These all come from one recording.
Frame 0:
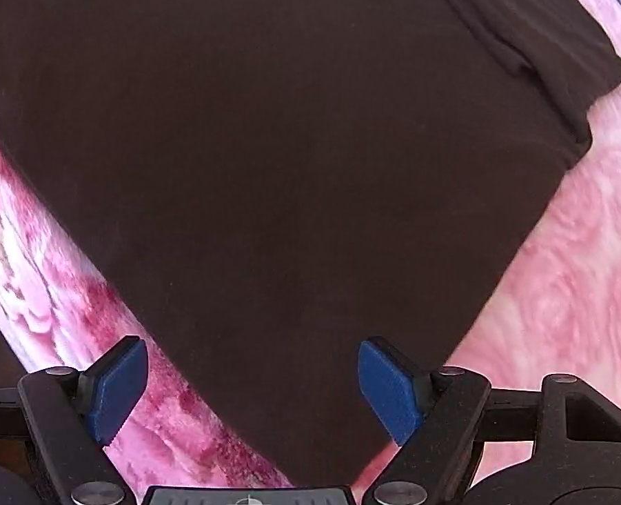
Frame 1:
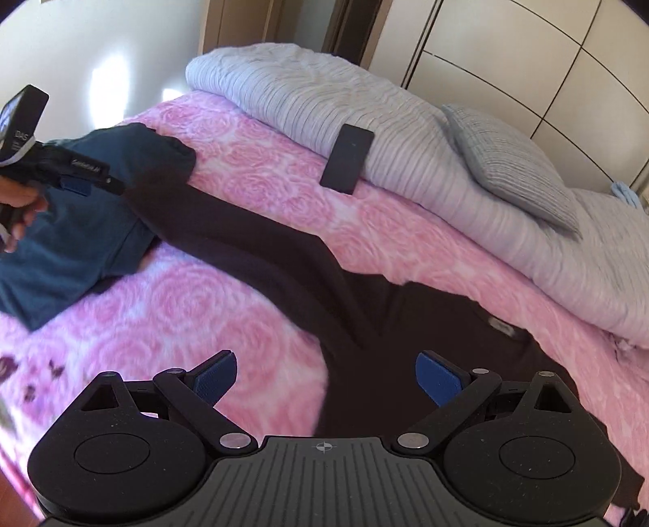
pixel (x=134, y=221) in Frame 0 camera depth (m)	0.197
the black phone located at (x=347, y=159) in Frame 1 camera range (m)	0.573
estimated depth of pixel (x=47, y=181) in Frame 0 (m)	0.191
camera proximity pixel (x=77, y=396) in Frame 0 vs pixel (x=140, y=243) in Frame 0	pixel (x=77, y=396) in Frame 0
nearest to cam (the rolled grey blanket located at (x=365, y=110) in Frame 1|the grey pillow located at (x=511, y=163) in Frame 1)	grey pillow
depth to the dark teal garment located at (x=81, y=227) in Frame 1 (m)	0.362
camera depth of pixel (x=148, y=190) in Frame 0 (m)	0.203
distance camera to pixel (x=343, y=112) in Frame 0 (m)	0.250
